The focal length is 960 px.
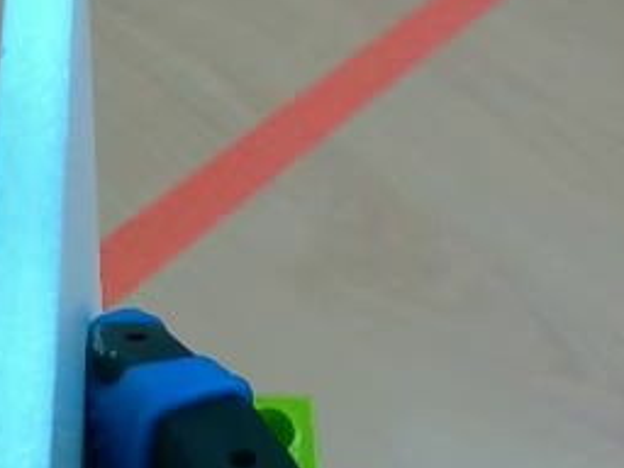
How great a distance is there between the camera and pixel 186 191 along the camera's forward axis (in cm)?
32.5

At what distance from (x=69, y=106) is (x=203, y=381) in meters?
0.03

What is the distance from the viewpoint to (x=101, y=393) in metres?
0.10

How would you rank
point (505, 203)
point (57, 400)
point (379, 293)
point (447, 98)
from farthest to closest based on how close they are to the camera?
point (447, 98)
point (505, 203)
point (379, 293)
point (57, 400)

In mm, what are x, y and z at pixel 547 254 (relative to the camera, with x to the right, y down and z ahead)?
(81, 8, 354)

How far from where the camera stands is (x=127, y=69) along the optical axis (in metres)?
0.36

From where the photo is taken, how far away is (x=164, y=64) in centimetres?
36.8

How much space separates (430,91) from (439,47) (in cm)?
3.3

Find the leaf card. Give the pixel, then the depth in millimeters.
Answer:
(47, 113), 92 millimeters

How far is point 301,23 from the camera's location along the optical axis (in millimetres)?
411

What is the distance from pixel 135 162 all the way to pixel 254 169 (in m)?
0.04

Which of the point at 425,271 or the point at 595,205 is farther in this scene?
the point at 595,205

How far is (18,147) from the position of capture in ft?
0.29

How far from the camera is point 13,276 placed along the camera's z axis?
0.270 feet

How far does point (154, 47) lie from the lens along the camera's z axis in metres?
0.37

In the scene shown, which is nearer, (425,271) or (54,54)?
(54,54)

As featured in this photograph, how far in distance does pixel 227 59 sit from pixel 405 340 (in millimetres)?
139

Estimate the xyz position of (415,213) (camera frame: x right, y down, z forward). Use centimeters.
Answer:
(3.5, -0.7, 35.0)
